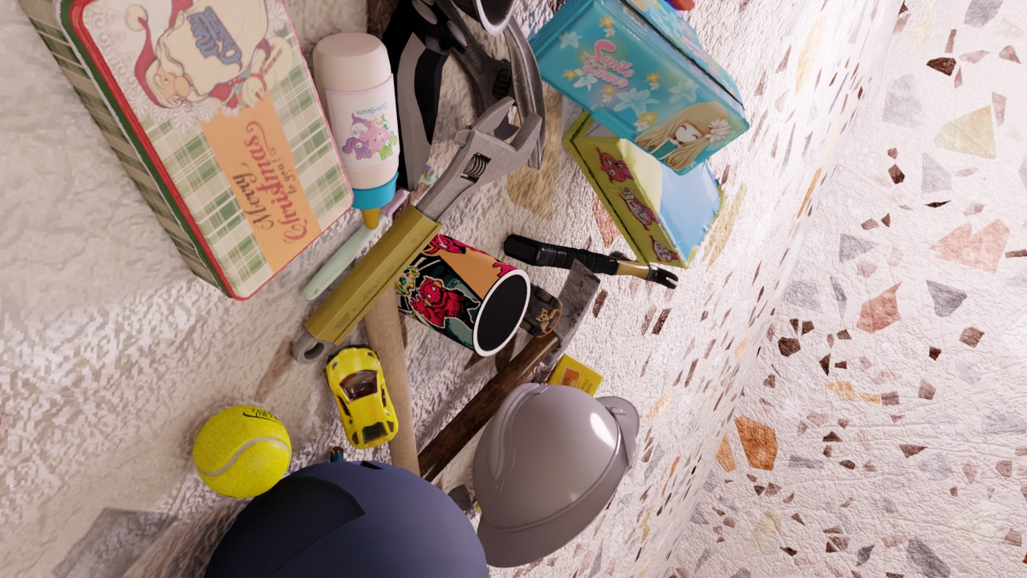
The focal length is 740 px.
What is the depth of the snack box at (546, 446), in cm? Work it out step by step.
Opposite edges: (475, 452), (616, 452)
Actual span ≈ 18.7 cm
Span in the image = 616 − 475 = 141 px
Depth = focal length × actual span ÷ span in the image = 740 × 18.7 ÷ 141 = 98.1 cm
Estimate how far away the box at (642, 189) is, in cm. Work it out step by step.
Opposite edges: (563, 142), (719, 210)
Actual span ≈ 20.0 cm
Span in the image = √((719 − 563)² + (210 − 142)²) = 170 px
Depth = focal length × actual span ÷ span in the image = 740 × 20.0 ÷ 170 = 87.1 cm
